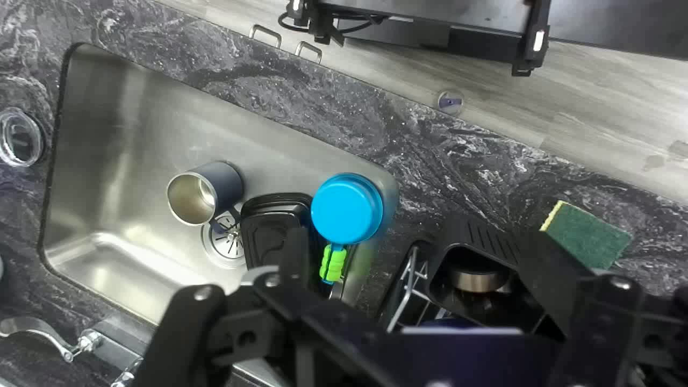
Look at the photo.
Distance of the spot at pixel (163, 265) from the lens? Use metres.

0.773m.

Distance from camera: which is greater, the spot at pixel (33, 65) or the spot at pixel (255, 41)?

That's the spot at pixel (33, 65).

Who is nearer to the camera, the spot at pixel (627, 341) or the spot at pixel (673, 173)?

The spot at pixel (627, 341).

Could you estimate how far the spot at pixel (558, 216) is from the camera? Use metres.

That's 0.457m.

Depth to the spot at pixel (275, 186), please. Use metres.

Its depth is about 0.685m.

